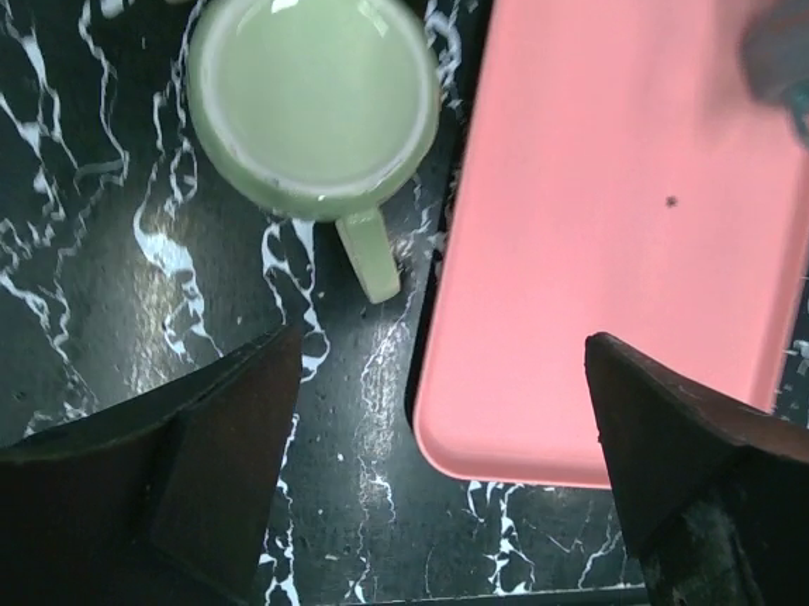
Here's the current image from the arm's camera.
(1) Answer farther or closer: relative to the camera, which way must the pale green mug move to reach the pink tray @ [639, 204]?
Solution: Farther
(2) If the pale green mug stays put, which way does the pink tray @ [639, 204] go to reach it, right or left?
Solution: Left
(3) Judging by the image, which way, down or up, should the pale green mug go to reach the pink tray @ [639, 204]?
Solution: Down
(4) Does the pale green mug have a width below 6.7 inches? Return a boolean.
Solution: True
